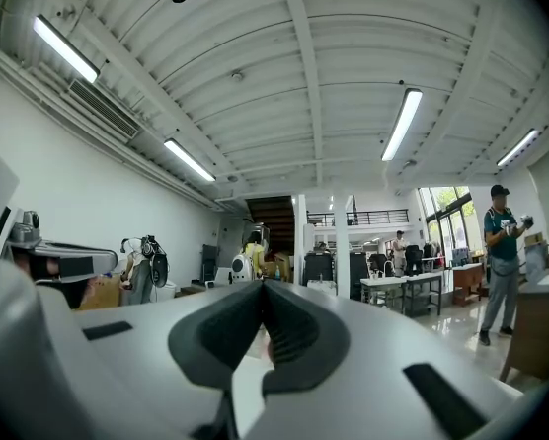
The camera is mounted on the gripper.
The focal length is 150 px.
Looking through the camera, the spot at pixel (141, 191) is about 235 cm away.
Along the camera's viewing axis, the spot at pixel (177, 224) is 328 cm out.
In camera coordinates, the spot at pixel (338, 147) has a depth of 225 cm.
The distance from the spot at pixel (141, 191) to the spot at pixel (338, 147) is 384 cm.
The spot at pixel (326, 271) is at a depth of 301 cm.
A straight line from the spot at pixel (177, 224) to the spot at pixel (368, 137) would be 437 cm long.
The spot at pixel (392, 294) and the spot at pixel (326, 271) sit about 146 cm from each other.
